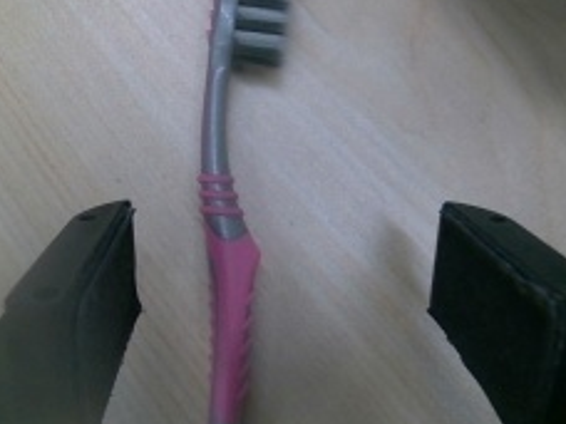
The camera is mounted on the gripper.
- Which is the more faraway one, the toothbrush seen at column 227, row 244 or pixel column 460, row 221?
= toothbrush seen at column 227, row 244
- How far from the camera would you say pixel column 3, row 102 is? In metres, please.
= 0.125
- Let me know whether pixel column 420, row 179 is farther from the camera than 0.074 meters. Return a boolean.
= True
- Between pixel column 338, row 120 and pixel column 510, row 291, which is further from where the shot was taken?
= pixel column 338, row 120
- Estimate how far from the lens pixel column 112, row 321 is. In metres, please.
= 0.082
